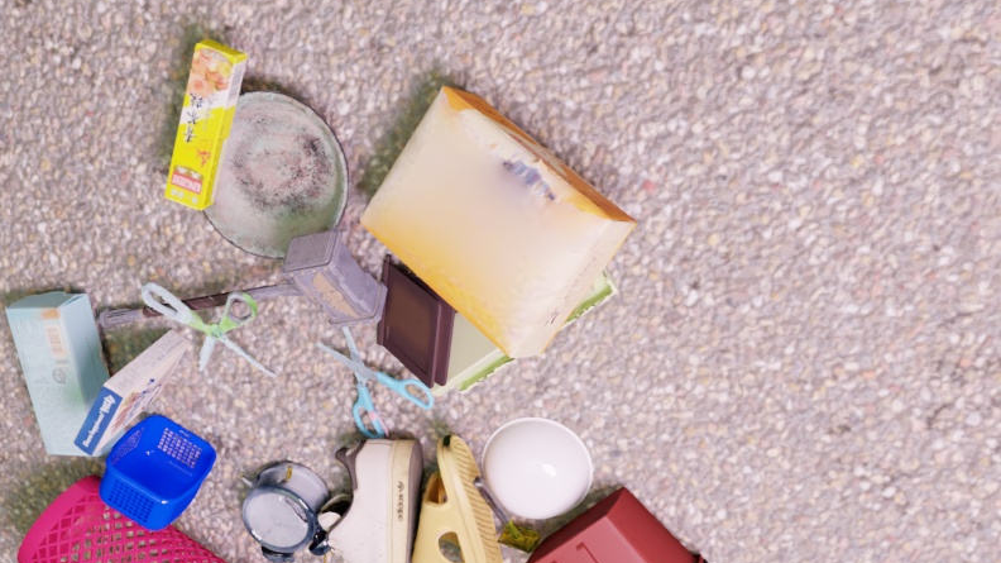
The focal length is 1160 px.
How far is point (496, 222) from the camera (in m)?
0.944
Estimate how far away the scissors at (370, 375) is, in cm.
113.8
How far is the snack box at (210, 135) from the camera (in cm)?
105.0
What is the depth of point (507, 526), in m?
1.112
